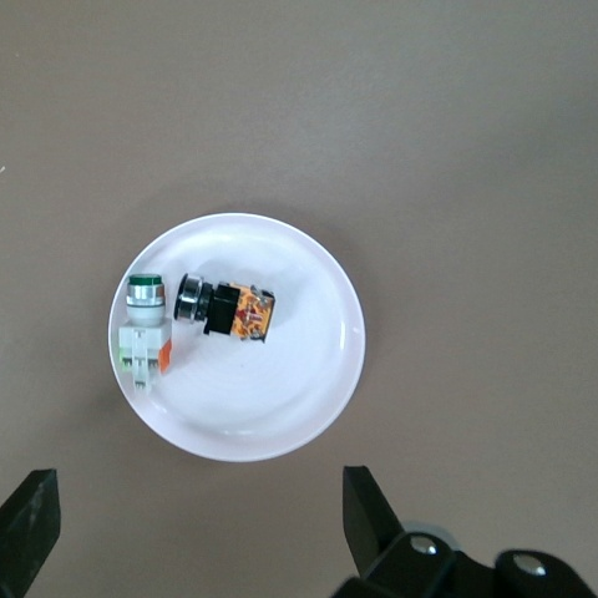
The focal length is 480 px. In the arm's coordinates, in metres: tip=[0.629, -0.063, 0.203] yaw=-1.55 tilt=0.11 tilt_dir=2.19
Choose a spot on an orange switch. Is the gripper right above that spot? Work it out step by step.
Orange switch: pixel (229, 312)
Spot straight below the gripper: (236, 342)
Gap right in the picture ≈ -0.005 m
Gap up in the picture ≈ 0.022 m
Picture right, in the arm's axes = (cos(yaw), sin(yaw)) = (cos(-1.55), sin(-1.55)) = (0.021, -1.000)
Picture up, in the arm's axes = (-sin(yaw), cos(yaw)) = (1.000, 0.021)
Move = gap right * picture right + gap up * picture up = -0.005 * (0.021, -1.000) + 0.022 * (1.000, 0.021) = (0.022, 0.005) m
Target = tip + move = (0.629, -0.063) + (0.022, 0.005) = (0.651, -0.058) m
Distance to move = sqrt(0.022^2 + 0.005^2) = 0.023 m
Lined up (within 0.02 m)? 0.023 >= 0.02, so no
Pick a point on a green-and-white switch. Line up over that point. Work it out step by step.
Green-and-white switch: pixel (141, 334)
Spot straight below the gripper: (236, 342)
Gap right in the picture ≈ -0.066 m
Gap up in the picture ≈ 0.006 m
Picture right, in the arm's axes = (cos(yaw), sin(yaw)) = (cos(-1.55), sin(-1.55)) = (0.021, -1.000)
Picture up, in the arm's axes = (-sin(yaw), cos(yaw)) = (1.000, 0.021)
Move = gap right * picture right + gap up * picture up = -0.066 * (0.021, -1.000) + 0.006 * (1.000, 0.021) = (0.005, 0.066) m
Target = tip + move = (0.629, -0.063) + (0.005, 0.066) = (0.634, 0.003) m
Distance to move = sqrt(0.005^2 + 0.066^2) = 0.066 m
Already lined up (within 0.02 m)? 0.066 >= 0.02, so no
